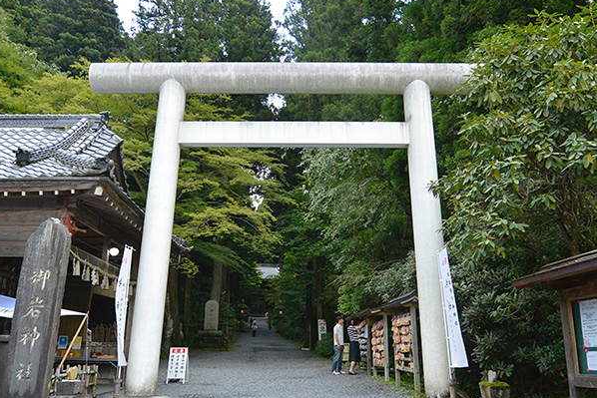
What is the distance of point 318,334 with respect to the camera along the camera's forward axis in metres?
21.2

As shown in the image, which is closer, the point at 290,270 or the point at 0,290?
the point at 0,290

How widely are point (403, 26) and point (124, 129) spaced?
9.13m

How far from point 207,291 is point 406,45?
760 inches

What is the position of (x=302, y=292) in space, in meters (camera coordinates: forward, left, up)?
(25.69, -0.25, -5.30)

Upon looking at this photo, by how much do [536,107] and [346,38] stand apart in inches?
485

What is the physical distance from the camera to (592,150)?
4.85 metres

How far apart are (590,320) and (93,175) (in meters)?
6.48

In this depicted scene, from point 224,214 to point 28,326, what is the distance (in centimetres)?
1087

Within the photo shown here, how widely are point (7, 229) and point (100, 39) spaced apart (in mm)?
24434

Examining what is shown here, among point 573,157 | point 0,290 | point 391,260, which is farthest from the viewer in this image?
point 391,260

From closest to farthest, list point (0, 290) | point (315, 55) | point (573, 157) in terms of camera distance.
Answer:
point (573, 157) < point (0, 290) < point (315, 55)

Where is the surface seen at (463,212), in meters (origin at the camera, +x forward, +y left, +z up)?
(5.65, -2.05, -0.17)

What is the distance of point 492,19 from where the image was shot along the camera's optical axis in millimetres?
9575

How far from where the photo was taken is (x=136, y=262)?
448 inches

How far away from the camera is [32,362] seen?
186 inches

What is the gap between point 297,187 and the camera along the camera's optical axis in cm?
2284

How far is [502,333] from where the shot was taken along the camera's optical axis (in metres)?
6.80

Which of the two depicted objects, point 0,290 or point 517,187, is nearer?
point 517,187

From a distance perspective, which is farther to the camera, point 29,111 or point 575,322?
point 29,111

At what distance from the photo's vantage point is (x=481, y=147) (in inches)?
229

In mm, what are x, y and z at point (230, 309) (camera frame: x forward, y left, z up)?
(25512, 3844, -6224)

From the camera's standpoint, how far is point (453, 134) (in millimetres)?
10145
